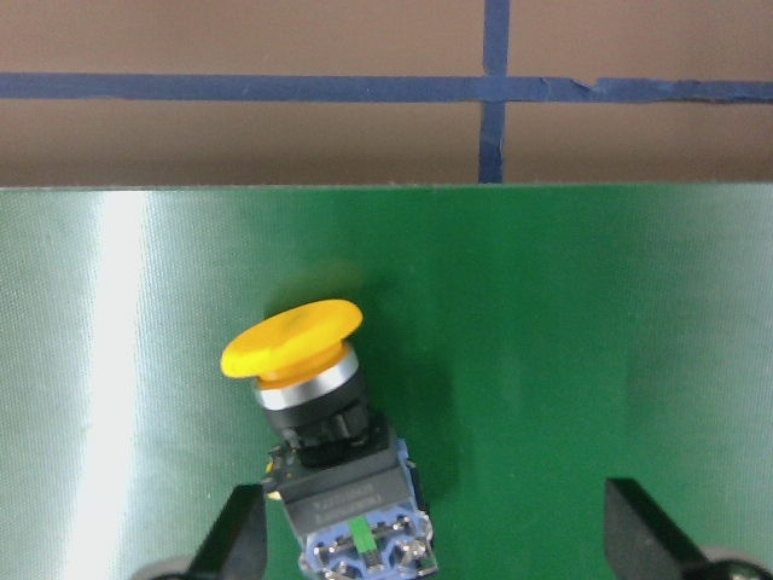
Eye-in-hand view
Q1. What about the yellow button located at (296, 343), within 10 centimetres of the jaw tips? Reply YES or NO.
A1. YES

